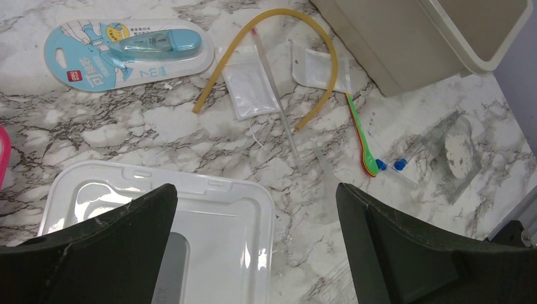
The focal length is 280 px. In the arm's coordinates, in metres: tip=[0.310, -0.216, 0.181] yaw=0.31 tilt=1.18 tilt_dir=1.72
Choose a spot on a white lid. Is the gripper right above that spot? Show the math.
White lid: pixel (224, 213)
Going straight down, the gripper lands at: (208, 210)
Error right in the picture ~ 0.017 m
Error up in the picture ~ -0.003 m
Picture right, in the arm's axes = (cos(yaw), sin(yaw)) = (cos(0.31), sin(0.31)) = (0.952, 0.305)
Picture up, in the arm's axes = (-sin(yaw), cos(yaw)) = (-0.305, 0.952)
Move = error right * picture right + error up * picture up = 0.017 * (0.952, 0.305) + (-0.003) * (-0.305, 0.952) = (0.017, 0.002) m
Goal = tip + move = (0.310, -0.216) + (0.017, 0.002) = (0.327, -0.214) m
Distance to move = sqrt(0.017**2 + 0.002**2) = 0.017 m
Lined up (within 0.02 m)? 0.017 < 0.02, so yes
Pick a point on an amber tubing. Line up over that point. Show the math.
Amber tubing: pixel (277, 12)
Going straight down, the gripper lands at: (208, 210)
Error right in the picture ~ 0.080 m
Error up in the picture ~ 0.278 m
Picture right, in the arm's axes = (cos(yaw), sin(yaw)) = (cos(0.31), sin(0.31)) = (0.952, 0.305)
Picture up, in the arm's axes = (-sin(yaw), cos(yaw)) = (-0.305, 0.952)
Move = error right * picture right + error up * picture up = 0.080 * (0.952, 0.305) + 0.278 * (-0.305, 0.952) = (-0.009, 0.289) m
Goal = tip + move = (0.310, -0.216) + (-0.009, 0.289) = (0.301, 0.073) m
Distance to move = sqrt((-0.009)**2 + 0.289**2) = 0.289 m
Lined up before moving (within 0.02 m)? 0.289 >= 0.02, so no
